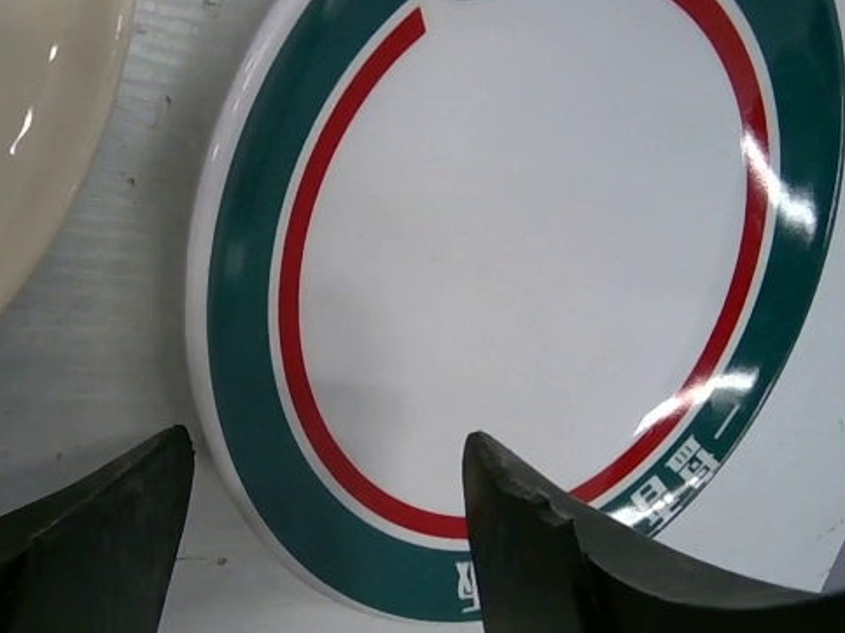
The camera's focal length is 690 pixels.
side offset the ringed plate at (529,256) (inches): 2.2 to the right
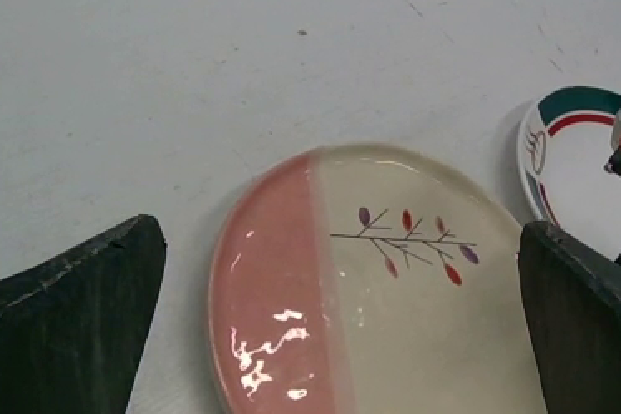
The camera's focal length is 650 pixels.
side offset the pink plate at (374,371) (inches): 0.5 to the right
